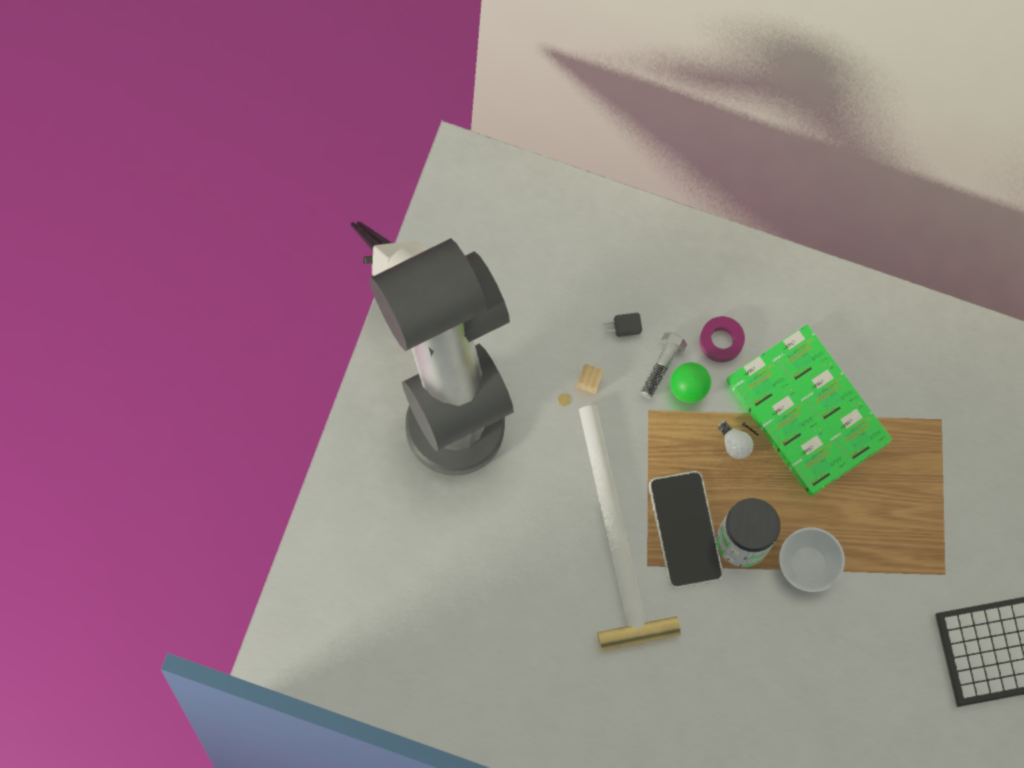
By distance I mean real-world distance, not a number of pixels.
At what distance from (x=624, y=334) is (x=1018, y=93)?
629 millimetres

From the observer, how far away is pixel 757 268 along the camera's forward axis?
3723 millimetres

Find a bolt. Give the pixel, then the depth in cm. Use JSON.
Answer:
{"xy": [663, 362], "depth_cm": 365.5}

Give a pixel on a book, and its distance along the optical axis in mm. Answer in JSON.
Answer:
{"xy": [808, 410], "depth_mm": 3646}

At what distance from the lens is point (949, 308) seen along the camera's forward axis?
3720 mm

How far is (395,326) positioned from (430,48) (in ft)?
4.315

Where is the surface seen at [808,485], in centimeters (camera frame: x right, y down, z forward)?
(40.7, 13.9, 361.8)

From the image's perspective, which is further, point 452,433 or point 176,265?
point 176,265

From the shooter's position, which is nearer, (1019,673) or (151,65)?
(1019,673)

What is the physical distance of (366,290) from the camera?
438.7cm

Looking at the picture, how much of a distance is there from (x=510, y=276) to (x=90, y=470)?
37.17 inches

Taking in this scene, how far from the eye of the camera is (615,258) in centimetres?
371.8

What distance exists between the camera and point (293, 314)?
437.1cm

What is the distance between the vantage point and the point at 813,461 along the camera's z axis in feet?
11.901

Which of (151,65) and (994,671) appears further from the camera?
(151,65)

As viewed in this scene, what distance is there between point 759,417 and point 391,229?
0.995 metres

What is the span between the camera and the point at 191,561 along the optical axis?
4255mm

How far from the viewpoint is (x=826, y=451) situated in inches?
142.99

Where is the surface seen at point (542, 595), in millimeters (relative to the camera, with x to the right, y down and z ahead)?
(41, 288, 3588)
